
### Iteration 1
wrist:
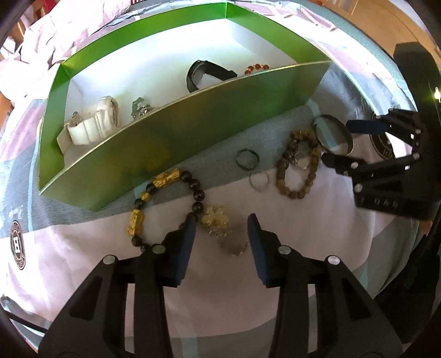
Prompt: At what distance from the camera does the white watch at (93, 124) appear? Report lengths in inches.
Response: approx. 4.6 inches


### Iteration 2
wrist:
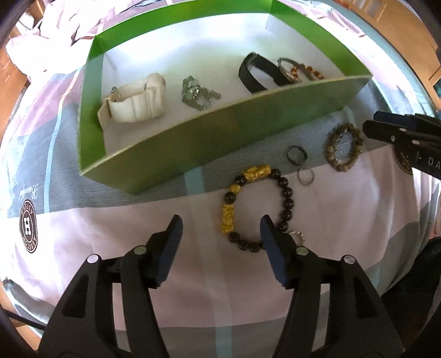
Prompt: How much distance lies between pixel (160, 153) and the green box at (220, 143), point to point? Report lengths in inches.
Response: approx. 1.8 inches

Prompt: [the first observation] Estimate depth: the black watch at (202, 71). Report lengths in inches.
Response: approx. 6.8 inches

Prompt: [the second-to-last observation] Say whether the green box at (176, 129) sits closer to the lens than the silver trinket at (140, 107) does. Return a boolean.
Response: true

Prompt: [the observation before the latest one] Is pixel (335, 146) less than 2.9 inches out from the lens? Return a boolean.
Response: false

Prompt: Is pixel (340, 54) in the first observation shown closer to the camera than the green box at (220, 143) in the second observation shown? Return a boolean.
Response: false

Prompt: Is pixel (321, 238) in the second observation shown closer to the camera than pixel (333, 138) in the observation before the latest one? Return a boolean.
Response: true

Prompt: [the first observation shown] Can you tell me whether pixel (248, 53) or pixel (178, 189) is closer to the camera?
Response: pixel (178, 189)

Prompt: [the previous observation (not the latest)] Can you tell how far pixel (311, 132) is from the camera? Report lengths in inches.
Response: approx. 6.6 inches

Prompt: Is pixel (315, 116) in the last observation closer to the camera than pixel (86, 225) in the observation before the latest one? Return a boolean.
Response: false

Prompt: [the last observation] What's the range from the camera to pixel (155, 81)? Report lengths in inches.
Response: approx. 4.8 inches

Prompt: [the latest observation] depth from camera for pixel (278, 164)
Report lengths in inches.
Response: approx. 5.9 inches

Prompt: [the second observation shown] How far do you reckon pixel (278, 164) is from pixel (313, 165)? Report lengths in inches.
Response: approx. 1.5 inches

